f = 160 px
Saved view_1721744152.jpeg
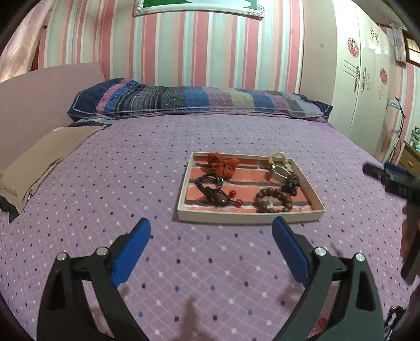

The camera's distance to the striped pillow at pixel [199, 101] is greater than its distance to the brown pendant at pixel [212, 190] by 25 inches.
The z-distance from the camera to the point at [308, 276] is 2 inches.
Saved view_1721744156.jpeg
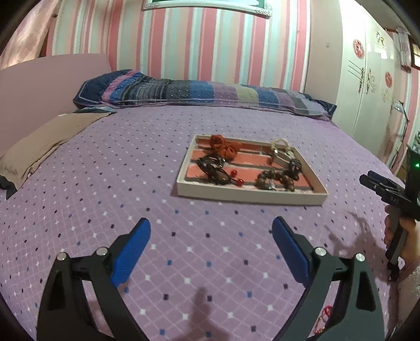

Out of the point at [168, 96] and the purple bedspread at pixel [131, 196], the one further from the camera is the point at [168, 96].
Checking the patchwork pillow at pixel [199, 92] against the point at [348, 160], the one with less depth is the point at [348, 160].
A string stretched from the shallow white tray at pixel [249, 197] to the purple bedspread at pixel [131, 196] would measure 9 inches.
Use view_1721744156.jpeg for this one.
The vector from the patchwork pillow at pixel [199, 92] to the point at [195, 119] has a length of 15 inches.
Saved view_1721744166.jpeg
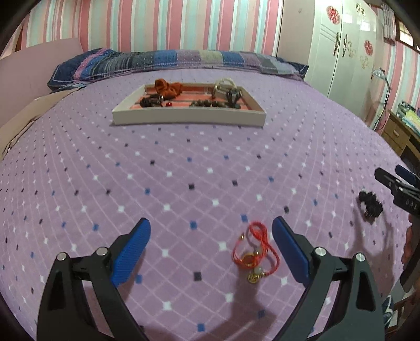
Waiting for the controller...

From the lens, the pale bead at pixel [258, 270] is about 5 inches away.
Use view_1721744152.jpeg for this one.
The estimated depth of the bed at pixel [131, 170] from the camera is 18 inches.
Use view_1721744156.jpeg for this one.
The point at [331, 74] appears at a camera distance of 40 inches.
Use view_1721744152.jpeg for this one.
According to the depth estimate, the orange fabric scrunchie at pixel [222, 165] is 17 inches from the camera.
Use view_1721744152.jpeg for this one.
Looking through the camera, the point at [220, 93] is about 41 inches away.
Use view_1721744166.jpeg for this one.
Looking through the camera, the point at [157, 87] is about 16 inches away.
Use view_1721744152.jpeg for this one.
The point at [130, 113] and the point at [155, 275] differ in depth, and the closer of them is the point at [155, 275].
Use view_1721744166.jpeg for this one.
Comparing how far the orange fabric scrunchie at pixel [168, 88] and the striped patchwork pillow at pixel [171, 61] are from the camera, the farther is the striped patchwork pillow.
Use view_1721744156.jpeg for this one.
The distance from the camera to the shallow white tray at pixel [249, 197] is 12 inches.
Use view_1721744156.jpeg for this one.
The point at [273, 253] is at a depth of 8 inches.
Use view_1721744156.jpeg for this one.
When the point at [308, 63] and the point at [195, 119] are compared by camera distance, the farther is the point at [308, 63].
